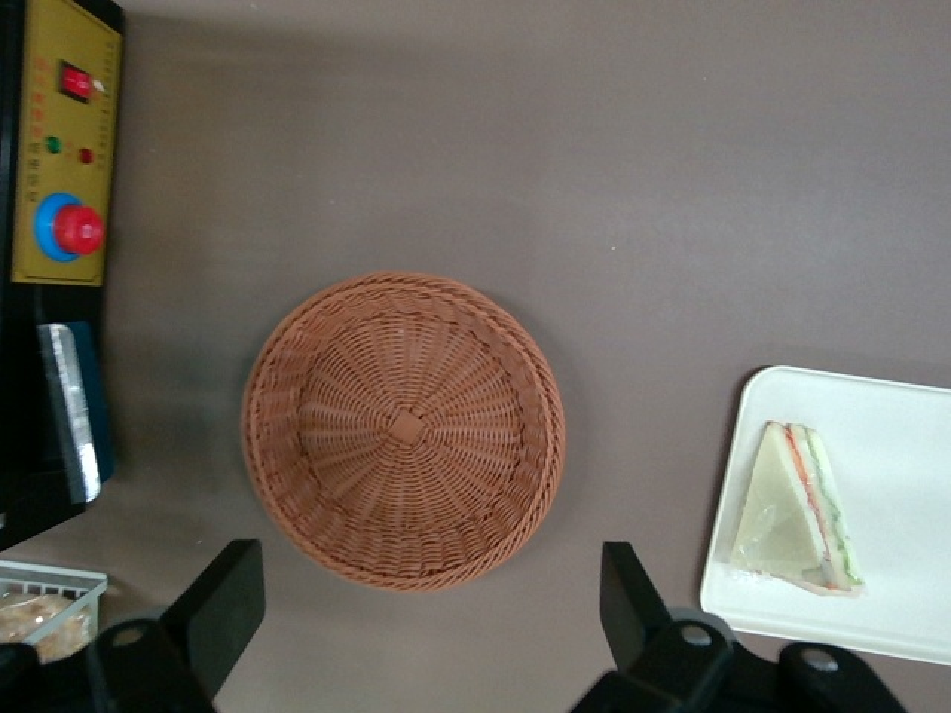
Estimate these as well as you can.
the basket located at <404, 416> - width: 0.293 m
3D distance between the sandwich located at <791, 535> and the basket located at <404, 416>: 0.378 m
